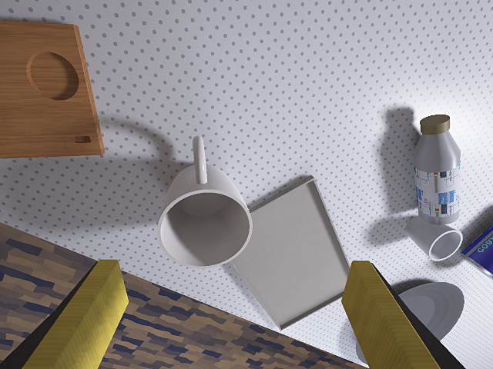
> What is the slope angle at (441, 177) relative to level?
33 deg
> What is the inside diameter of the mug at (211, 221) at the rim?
8.2 cm
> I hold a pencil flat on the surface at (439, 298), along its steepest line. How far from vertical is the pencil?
72 deg
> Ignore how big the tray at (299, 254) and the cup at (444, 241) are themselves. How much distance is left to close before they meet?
10.7 cm
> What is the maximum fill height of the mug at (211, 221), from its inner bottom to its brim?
8.5 cm
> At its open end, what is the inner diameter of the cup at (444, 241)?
4.9 cm
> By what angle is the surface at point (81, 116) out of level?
0 deg
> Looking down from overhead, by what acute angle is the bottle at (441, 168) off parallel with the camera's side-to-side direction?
67 deg
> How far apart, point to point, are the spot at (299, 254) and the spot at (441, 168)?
22.1 cm
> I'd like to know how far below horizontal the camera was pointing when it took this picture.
63 deg
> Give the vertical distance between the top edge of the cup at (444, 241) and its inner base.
5.0 cm
